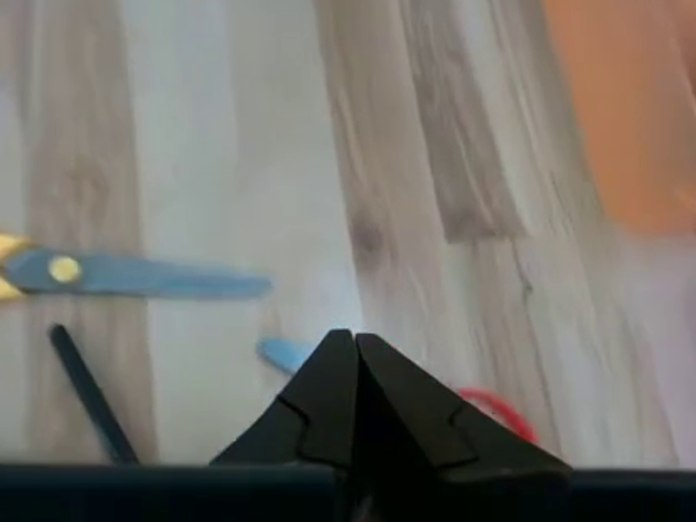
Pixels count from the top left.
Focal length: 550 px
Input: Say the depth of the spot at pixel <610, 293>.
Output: roughly 26.3 centimetres
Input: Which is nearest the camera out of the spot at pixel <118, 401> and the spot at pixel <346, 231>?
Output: the spot at pixel <118, 401>
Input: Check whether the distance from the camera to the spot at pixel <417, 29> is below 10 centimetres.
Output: no
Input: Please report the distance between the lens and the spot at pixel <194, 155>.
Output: roughly 23.3 centimetres
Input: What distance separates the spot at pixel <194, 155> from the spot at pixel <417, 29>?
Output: roughly 13.0 centimetres
